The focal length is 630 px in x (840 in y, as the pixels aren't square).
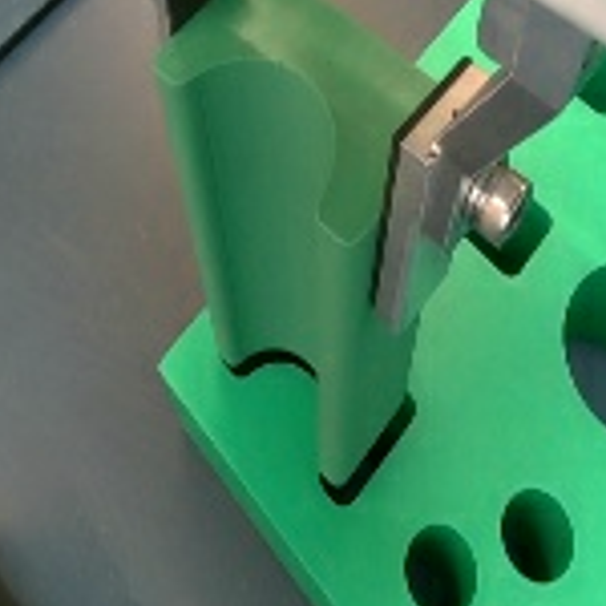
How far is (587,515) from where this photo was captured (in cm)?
19.9

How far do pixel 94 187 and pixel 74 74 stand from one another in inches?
2.31

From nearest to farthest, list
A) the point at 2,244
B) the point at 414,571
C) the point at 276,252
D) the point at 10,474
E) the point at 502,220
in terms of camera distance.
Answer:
the point at 502,220 → the point at 276,252 → the point at 414,571 → the point at 10,474 → the point at 2,244

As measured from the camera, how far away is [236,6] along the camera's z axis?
0.15 m

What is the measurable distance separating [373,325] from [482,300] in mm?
93

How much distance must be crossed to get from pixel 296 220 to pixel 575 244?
122 mm

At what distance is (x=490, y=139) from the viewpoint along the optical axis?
10.6cm

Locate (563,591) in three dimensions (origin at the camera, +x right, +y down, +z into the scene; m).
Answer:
(0.077, 0.065, 0.191)

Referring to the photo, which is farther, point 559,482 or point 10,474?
point 10,474

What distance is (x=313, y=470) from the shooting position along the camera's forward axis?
20.5 cm

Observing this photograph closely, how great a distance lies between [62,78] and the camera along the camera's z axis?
1.079ft

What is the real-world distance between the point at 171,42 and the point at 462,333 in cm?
12.6

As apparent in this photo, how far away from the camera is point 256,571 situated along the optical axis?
0.789 feet

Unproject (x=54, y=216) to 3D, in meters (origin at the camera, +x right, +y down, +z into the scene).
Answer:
(-0.121, -0.032, 0.298)

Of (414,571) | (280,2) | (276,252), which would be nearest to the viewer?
(280,2)

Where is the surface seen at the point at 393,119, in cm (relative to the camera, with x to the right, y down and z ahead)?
(1.8, -2.8, 12.9)

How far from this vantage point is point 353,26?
0.463 ft

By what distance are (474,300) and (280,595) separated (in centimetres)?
10.9

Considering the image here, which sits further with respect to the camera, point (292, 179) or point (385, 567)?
point (385, 567)

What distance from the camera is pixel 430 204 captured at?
11.4 cm

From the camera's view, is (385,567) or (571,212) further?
(571,212)

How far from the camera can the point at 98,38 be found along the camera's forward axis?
338mm
